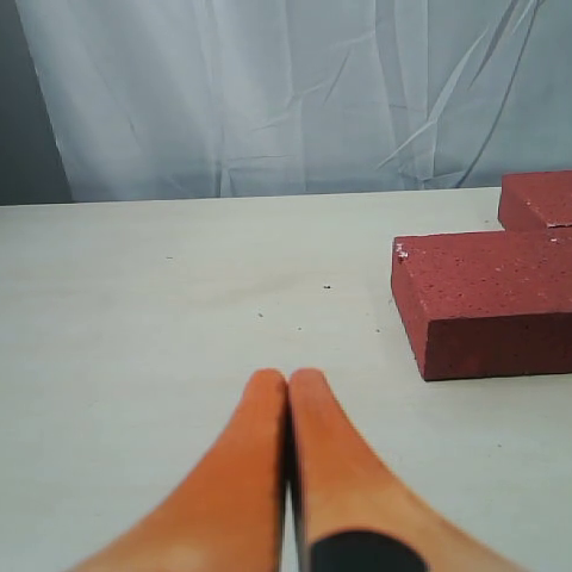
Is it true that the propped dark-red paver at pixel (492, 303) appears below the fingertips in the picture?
No.

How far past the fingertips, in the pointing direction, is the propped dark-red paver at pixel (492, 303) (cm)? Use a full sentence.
The forward distance from the fingertips along the gripper's axis to the propped dark-red paver at pixel (492, 303) is 25 cm.

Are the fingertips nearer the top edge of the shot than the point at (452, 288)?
No.

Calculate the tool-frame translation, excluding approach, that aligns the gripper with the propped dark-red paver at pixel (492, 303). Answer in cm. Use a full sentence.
The alignment correction needed for the propped dark-red paver at pixel (492, 303) in the end effector's frame is 14 cm right and 9 cm down.

